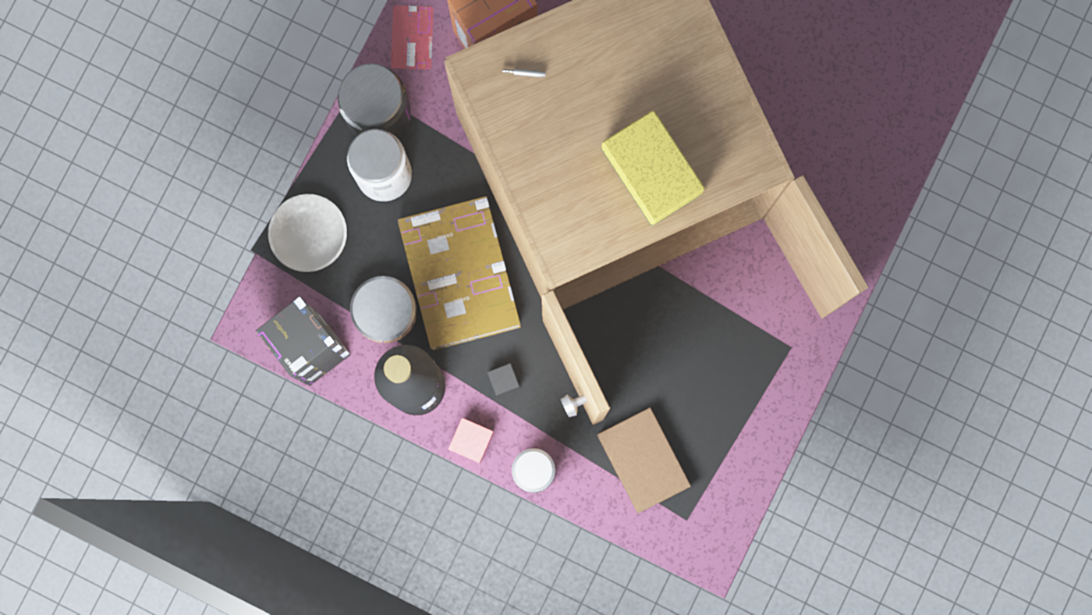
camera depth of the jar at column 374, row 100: 2.25 meters.
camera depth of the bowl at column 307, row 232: 2.34 meters.
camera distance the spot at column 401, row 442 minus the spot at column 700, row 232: 0.60 meters.
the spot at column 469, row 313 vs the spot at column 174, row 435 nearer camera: The spot at column 469, row 313.
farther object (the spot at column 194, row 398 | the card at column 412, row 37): The spot at column 194, row 398.
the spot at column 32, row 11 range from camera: 3.02 meters.
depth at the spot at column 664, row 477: 2.28 meters.
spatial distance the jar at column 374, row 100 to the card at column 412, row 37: 0.16 meters.
